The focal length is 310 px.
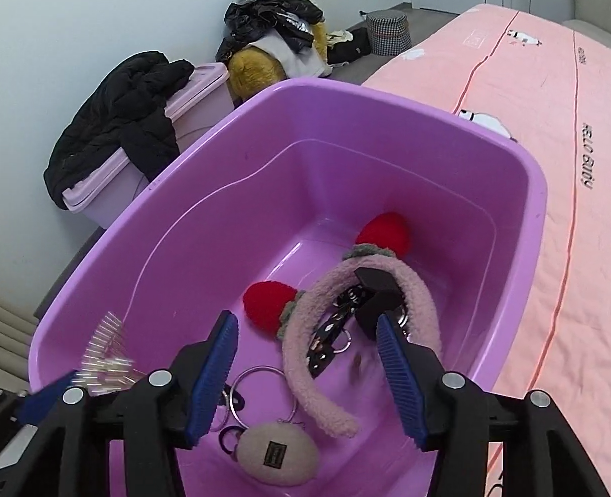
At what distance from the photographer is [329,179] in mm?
338

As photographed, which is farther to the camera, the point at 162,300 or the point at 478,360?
the point at 162,300

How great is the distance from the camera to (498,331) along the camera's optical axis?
0.393ft

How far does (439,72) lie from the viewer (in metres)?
0.54

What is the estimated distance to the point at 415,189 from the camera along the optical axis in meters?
0.27

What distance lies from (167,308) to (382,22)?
1.86 meters

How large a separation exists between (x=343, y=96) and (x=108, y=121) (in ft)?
2.89

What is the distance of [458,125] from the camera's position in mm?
195

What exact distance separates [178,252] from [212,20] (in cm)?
147.2

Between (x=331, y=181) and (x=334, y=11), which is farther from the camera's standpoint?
(x=334, y=11)

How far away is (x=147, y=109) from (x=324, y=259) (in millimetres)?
749

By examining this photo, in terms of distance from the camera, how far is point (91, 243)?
1243 millimetres

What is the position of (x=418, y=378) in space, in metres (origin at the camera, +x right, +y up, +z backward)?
(0.034, -0.040, -0.083)

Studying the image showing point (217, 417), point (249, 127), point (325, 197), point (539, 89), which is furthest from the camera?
point (539, 89)

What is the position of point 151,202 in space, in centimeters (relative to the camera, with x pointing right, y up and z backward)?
(-12.0, 3.6, -21.7)

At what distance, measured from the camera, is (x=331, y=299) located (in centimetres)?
31.0

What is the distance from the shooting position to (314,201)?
1.225 ft

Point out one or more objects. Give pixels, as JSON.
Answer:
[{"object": "pink cover", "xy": [607, 257]}, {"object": "key ring", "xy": [263, 395]}]
